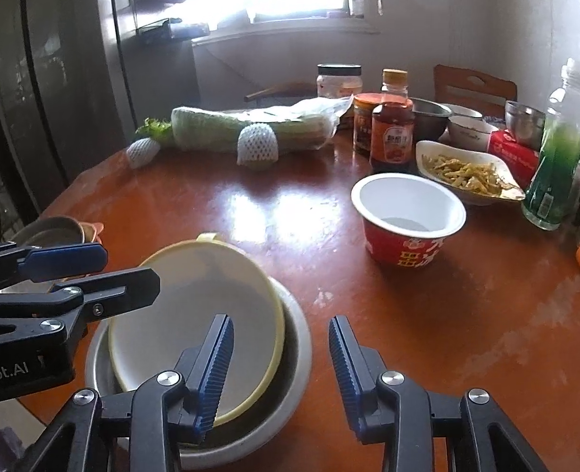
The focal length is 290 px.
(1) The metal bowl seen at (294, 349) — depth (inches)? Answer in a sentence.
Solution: Measured from the camera, the metal bowl seen at (294, 349) is 6.1 in away.
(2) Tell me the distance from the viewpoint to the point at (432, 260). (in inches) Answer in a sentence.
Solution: The distance from the camera to the point at (432, 260) is 10.3 in.
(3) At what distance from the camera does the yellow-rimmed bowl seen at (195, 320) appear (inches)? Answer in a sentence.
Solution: Along the camera's viewing axis, the yellow-rimmed bowl seen at (195, 320) is 6.8 in out.
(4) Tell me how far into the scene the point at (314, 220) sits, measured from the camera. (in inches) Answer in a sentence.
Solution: The z-distance from the camera to the point at (314, 220) is 12.7 in.
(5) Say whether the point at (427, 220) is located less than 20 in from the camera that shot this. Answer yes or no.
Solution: Yes
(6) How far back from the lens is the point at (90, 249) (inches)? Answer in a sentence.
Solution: The distance from the camera to the point at (90, 249) is 5.8 in.
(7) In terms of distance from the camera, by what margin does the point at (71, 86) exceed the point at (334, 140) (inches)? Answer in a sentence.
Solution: The additional distance from the camera to the point at (71, 86), beyond the point at (334, 140), is 9.5 in.
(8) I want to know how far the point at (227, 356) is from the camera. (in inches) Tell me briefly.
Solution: The scene depth at the point at (227, 356) is 4.1 in.
